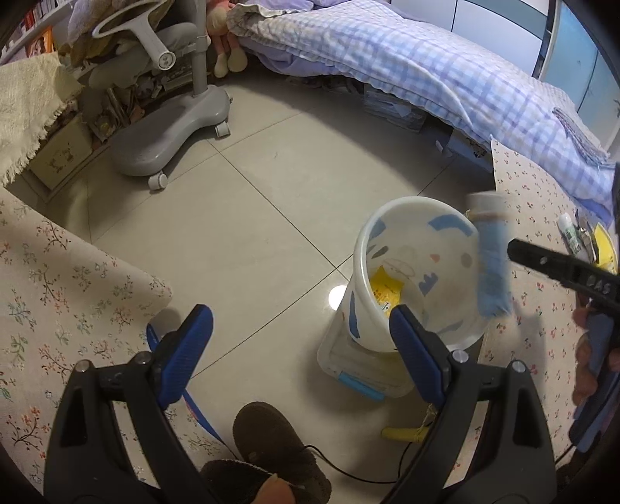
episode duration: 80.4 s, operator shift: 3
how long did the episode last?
80.4 s

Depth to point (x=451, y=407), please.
0.046 m.

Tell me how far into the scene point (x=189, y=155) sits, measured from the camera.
0.781 m.

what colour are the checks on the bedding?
blue and white

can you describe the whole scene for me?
it's a bedroom seen from above, with a bed along the back and a grey wheeled chair base at the upper left. a pale bin with blue patches stands near the middle right, with something yellow inside it and a blurry blue and white item at its rim. floral cloth shows on both sides, and dark gripper parts with blue pads reach in from the bottom.

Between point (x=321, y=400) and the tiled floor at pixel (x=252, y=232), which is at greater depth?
The tiled floor at pixel (x=252, y=232).

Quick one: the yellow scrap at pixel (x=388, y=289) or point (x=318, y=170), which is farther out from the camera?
Point (x=318, y=170).

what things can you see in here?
there's a bed, a wheeled chair base, a plastic bin, some floral cloth, a shoe and a few gripper parts on a tiled floor.

